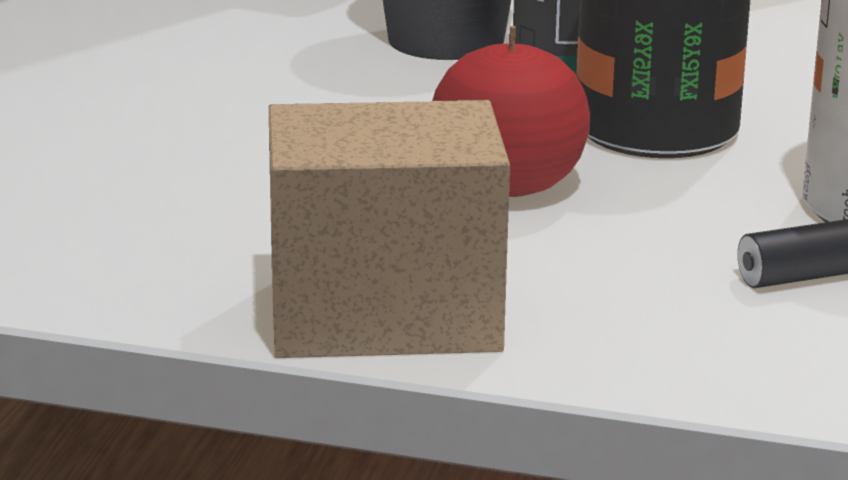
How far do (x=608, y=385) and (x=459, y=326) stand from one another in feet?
0.186

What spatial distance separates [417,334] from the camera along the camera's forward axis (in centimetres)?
72.2

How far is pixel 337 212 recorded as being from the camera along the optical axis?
69.9 cm

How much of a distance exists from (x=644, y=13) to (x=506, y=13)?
15.8 cm

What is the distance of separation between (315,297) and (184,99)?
26.4 cm

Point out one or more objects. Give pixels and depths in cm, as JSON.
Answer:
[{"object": "box", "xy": [388, 228], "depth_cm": 70.3}]

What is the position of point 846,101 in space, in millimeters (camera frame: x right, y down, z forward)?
(165, -54, 801)

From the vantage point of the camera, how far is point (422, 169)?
2.281 ft

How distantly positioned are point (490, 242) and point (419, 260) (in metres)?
0.025

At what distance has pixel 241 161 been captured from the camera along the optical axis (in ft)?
2.901

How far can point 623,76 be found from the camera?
0.879 meters

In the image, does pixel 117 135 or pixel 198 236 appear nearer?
pixel 198 236

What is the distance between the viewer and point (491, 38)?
1007 millimetres

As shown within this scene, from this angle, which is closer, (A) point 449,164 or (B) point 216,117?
(A) point 449,164

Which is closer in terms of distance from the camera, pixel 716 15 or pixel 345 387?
pixel 345 387

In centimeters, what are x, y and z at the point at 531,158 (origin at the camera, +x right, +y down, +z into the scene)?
(4.3, -3.3, 82.1)

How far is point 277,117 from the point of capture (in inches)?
28.85

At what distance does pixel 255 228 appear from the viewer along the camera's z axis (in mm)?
821
